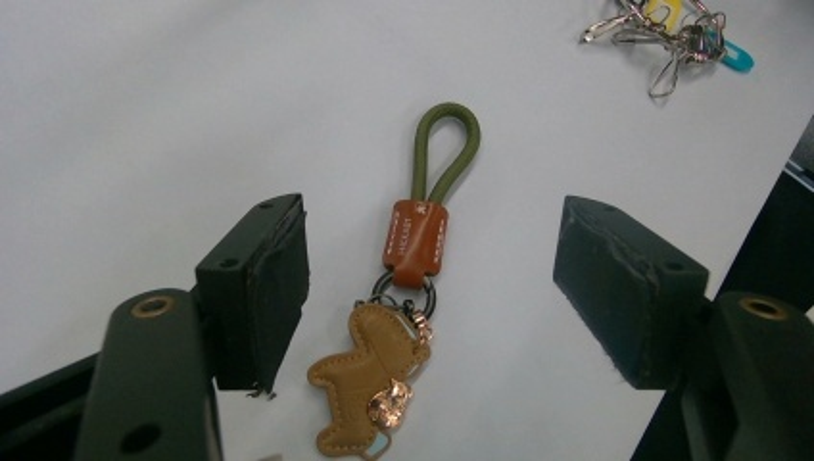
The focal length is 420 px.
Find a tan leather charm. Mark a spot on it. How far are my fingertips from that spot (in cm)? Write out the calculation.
Where the fingertips would meet: pixel (425, 212), depth ≈ 10.8 cm
Tan leather charm: pixel (359, 375), depth ≈ 15.9 cm
Ahead = object depth - fingertip depth = 15.9 - 10.8 = 5.1 cm
Right of the fingertips ≈ -2.3 cm
Down from the fingertips ≈ 6.0 cm
Distance = sqrt(ahead^2 + right^2 + down^2) = sqrt(5.1^2 + (-2.3)^2 + 6.0^2) = 8.2 cm
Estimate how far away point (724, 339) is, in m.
0.064
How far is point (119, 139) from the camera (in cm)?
19.1
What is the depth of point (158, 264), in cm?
17.3
